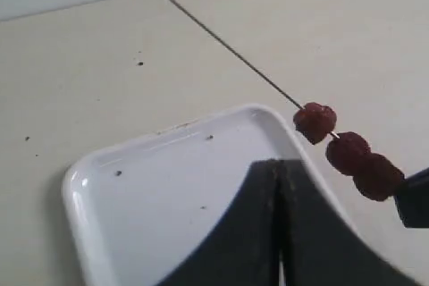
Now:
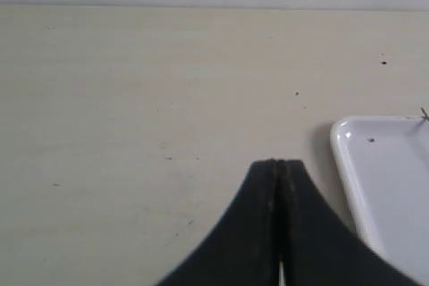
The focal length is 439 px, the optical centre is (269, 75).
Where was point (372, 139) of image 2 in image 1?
[118, 172]
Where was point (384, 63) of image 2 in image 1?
[140, 63]
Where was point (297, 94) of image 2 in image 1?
[27, 139]
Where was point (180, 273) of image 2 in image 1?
on the gripper
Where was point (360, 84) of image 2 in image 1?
[110, 100]
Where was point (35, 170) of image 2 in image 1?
out of view
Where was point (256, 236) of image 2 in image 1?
on the gripper
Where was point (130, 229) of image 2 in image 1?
out of view
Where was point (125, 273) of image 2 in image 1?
out of view
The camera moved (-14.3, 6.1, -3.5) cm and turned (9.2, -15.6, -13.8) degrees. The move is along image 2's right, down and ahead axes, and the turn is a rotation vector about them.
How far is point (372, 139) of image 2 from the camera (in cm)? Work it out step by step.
In image 1: (118, 172)
Lens distortion: small
Without the rotation = (118, 172) rotated by (-9.2, 15.6, 13.8) degrees = (212, 216)
Parallax in x = 212 - 372 = -160 px
Pixels from centre = 212 - 269 = -57 px
Depth = (focal length · move right - pixels from centre · move ahead) / parallax = (439 · (-14.3) - (-57) · (-3.5)) / (-160) = (-6277.7 - 199.5) / (-160) = -6477.2 / (-160) = 40.5 cm
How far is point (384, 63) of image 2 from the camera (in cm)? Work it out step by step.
In image 1: (140, 63)
Lens distortion: small
Without the rotation = (140, 63) rotated by (-9.2, 15.6, 13.8) degrees = (260, 117)
Parallax in x = 260 - 384 = -124 px
Pixels from centre = 260 - 269 = -9 px
Depth = (focal length · move right - pixels from centre · move ahead) / parallax = (439 · (-14.3) - (-9) · (-3.5)) / (-124) = (-6277.7 - 31.5) / (-124) = -6309.2 / (-124) = 50.9 cm
